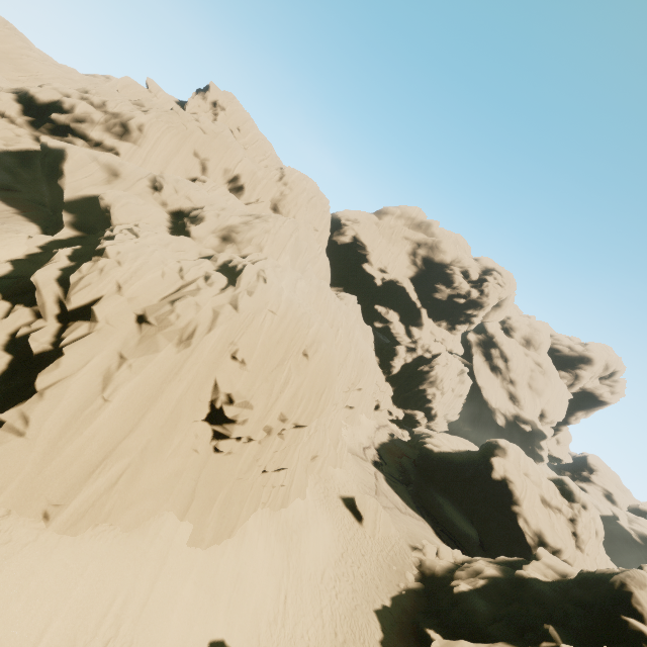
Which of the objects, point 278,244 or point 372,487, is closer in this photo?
point 278,244

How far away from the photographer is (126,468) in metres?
11.1

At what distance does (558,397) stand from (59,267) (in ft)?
306

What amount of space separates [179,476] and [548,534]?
35051mm

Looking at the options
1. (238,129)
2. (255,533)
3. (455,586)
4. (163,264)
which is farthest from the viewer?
(238,129)

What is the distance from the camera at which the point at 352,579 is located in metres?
19.7

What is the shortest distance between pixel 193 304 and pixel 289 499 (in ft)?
43.4

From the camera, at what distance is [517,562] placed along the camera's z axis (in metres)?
24.8

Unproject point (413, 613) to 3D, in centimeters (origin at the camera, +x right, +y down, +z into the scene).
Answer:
(538, 1723, 1925)

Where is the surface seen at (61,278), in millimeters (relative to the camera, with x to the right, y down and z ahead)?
(-11885, -2038, 14656)

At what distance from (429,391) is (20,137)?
2541 inches

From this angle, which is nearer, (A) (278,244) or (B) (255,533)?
(B) (255,533)

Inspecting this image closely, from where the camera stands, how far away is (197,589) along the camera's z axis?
11617 millimetres

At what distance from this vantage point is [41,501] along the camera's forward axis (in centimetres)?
916

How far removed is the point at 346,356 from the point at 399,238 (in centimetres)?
4405

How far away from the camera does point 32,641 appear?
304 inches

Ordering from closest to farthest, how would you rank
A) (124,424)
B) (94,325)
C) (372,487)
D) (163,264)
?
(124,424), (94,325), (163,264), (372,487)

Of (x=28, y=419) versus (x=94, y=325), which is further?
(x=94, y=325)

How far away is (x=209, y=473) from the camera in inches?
541

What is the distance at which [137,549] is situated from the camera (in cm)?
1054

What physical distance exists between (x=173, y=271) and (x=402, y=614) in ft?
77.2

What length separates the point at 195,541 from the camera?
12258 mm

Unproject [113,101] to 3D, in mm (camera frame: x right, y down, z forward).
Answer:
(-20993, -22207, 32375)
